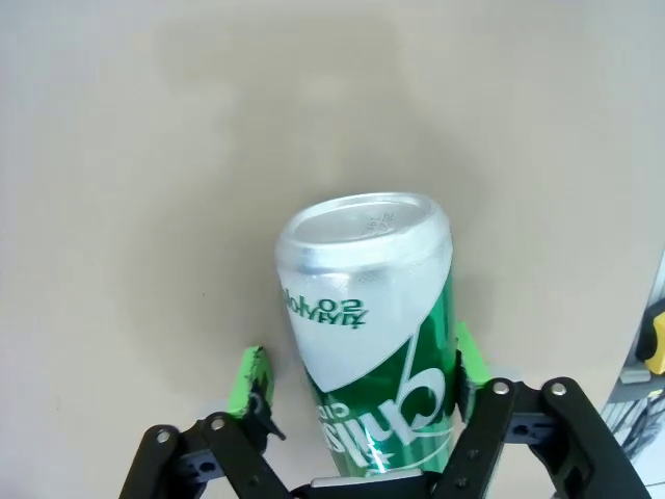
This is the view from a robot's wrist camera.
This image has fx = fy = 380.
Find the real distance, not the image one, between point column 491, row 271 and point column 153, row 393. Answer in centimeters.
around 15.8 centimeters
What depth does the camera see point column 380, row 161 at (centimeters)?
around 12.8 centimeters
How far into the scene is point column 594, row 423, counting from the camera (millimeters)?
around 77 millimeters
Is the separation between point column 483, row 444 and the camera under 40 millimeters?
nope
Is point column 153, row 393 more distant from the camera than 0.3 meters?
nope
